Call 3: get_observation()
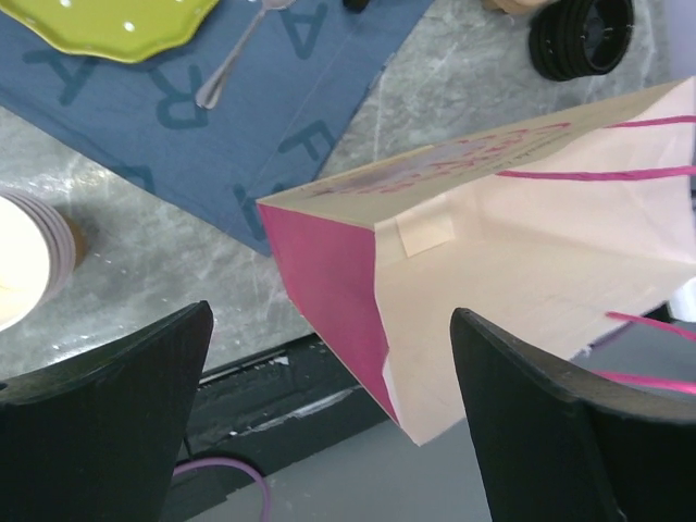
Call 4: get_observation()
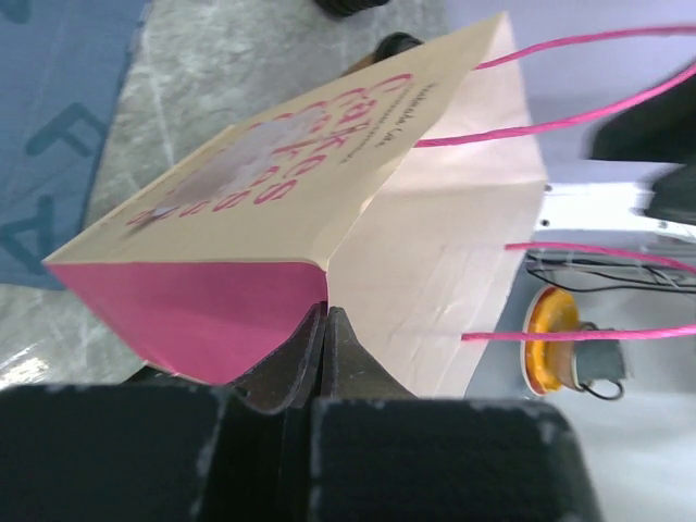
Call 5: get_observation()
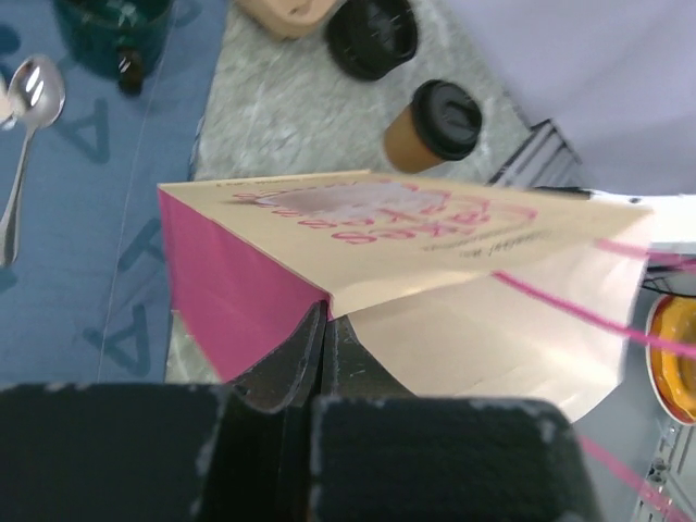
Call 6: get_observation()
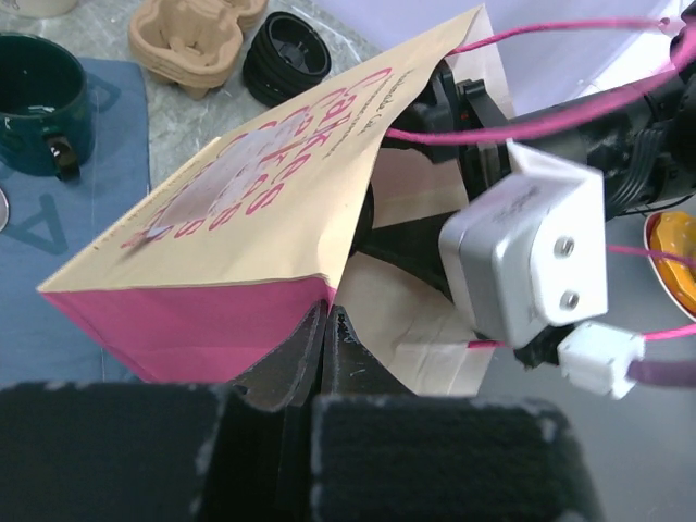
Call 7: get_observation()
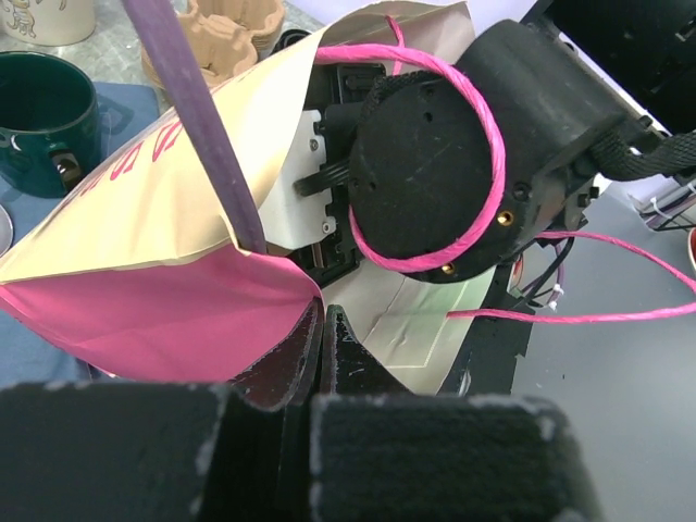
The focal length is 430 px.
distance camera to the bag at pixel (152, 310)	193 mm
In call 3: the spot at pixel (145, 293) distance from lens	400 mm
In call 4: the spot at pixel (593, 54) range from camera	580 mm
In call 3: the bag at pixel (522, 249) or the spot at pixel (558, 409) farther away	The bag at pixel (522, 249)
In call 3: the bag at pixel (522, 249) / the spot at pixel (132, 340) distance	342 mm
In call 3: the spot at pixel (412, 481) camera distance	513 mm
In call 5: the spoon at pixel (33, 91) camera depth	340 mm
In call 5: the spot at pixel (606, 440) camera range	620 mm
